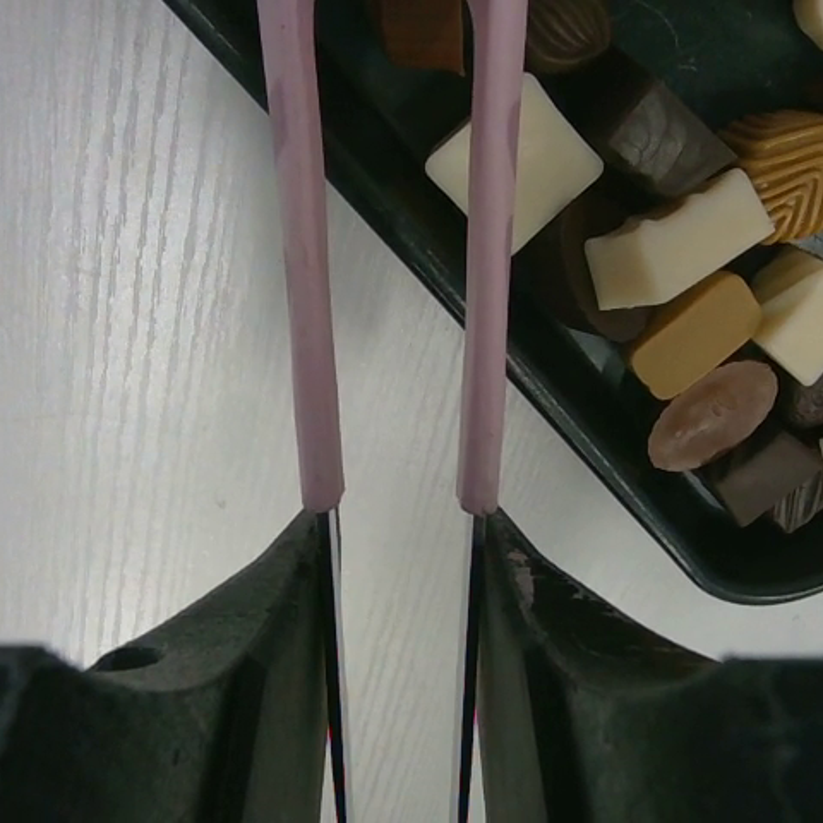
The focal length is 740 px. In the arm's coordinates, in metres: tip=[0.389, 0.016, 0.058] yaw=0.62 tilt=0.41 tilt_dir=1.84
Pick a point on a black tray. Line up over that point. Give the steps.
Black tray: pixel (726, 50)
Where the gripper would land: (377, 400)
Error right in the image ≈ 0.078 m
Error up in the image ≈ 0.080 m
Image right, in the arm's axes = (cos(yaw), sin(yaw)) = (cos(0.62), sin(0.62)) = (0.814, 0.581)
Image up, in the arm's axes = (-sin(yaw), cos(yaw)) = (-0.581, 0.814)
Move = error right × image right + error up × image up = 0.078 × (0.814, 0.581) + 0.080 × (-0.581, 0.814) = (0.017, 0.110) m
Target = tip + move = (0.389, 0.016) + (0.017, 0.110) = (0.406, 0.126) m
Length of the move = √(0.017² + 0.110²) = 0.111 m
Lined up already (within 0.02 m)? 0.111 ≥ 0.02, so no
